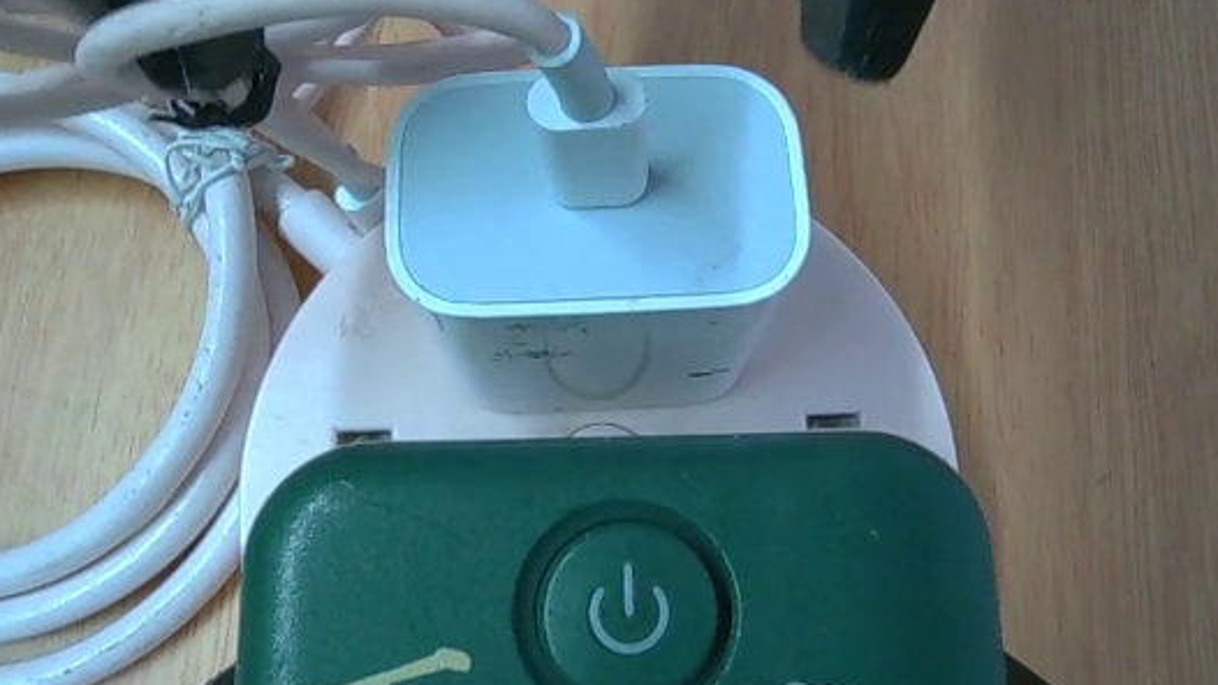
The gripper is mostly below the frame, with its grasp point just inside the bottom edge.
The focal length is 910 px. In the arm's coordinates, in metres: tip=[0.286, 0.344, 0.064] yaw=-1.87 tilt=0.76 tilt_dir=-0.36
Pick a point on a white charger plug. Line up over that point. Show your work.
White charger plug: pixel (600, 264)
Where the gripper would land: (622, 674)
Gap right in the picture ~ -0.004 m
Gap up in the picture ~ 0.039 m
Picture right, in the arm's axes = (cos(yaw), sin(yaw)) = (cos(-1.87), sin(-1.87)) = (-0.295, -0.956)
Picture up, in the arm's axes = (-sin(yaw), cos(yaw)) = (0.956, -0.295)
Move = gap right * picture right + gap up * picture up = -0.004 * (-0.295, -0.956) + 0.039 * (0.956, -0.295) = (0.038, -0.008) m
Goal = tip + move = (0.286, 0.344) + (0.038, -0.008) = (0.324, 0.336) m
Distance to move = sqrt(0.038**2 + (-0.008)**2) = 0.039 m
Lined up to begin with (within 0.02 m)? 0.039 >= 0.02, so no
